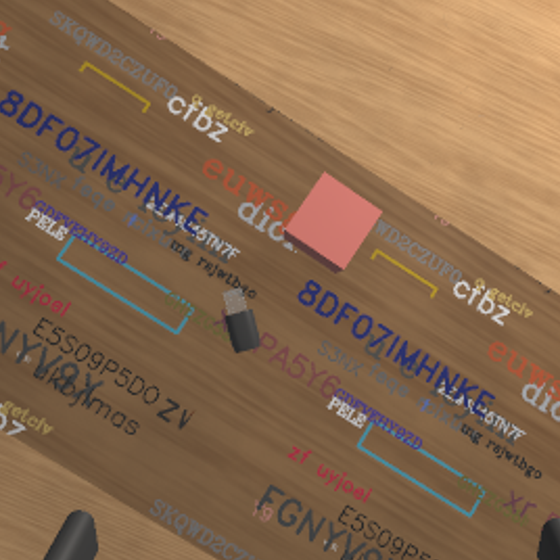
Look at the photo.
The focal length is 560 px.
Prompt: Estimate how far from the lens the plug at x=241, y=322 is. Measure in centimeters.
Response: About 34.9 centimeters

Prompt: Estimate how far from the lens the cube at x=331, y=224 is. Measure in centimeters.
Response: About 32.4 centimeters

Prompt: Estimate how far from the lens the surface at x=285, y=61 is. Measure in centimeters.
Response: About 37.0 centimeters

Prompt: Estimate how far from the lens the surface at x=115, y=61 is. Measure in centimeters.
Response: About 36.8 centimeters

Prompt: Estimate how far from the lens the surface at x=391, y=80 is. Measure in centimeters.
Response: About 37.1 centimeters

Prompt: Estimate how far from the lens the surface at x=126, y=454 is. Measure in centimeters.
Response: About 35.8 centimeters

